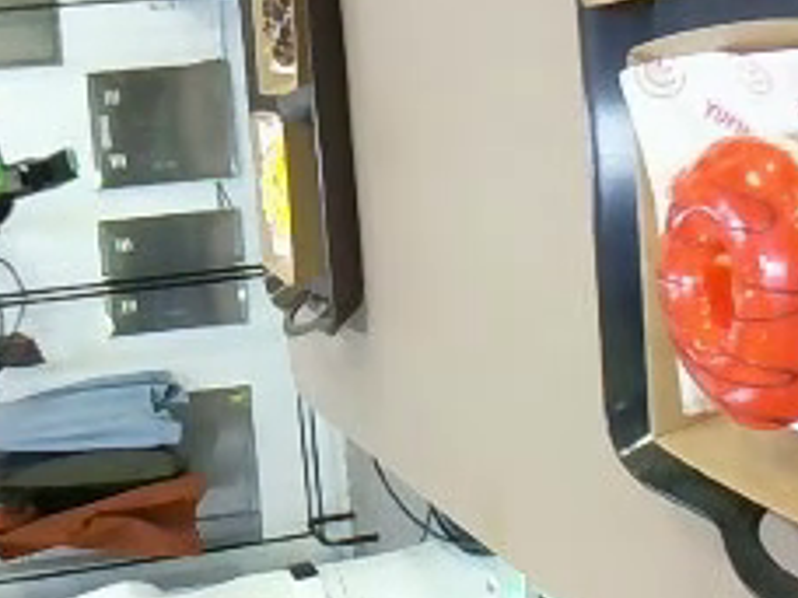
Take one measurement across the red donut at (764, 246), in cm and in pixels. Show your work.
Physical size: about 8.6 cm
Edge pixels: (763, 141), (763, 428)
Apparent size = 428 - 141 = 287 px
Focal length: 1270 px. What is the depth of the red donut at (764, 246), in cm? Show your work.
Depth = focal length * physical size / apparent size = 1270 * 8.6 / 287 = 38.1 cm
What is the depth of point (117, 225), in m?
4.375
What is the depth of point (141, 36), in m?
4.402
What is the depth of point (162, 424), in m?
4.381
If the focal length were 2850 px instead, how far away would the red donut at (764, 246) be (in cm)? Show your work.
Depth = focal length * physical size / apparent size = 2850 * 8.6 / 287 = 85.4 cm
